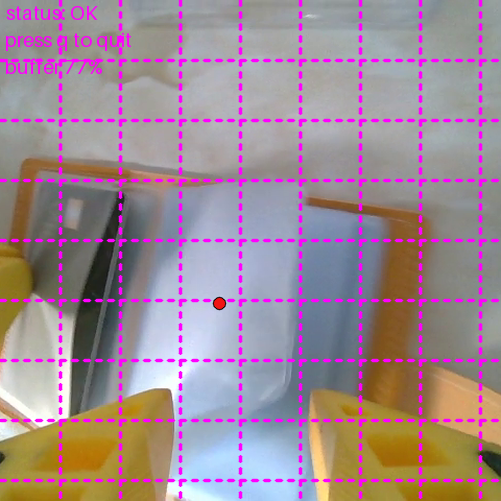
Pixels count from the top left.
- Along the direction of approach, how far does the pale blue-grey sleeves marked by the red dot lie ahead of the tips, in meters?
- 0.036m
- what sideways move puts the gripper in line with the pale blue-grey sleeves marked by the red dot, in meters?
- left: 0.006m
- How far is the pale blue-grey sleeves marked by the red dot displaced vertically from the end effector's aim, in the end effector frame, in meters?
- up: 0.006m
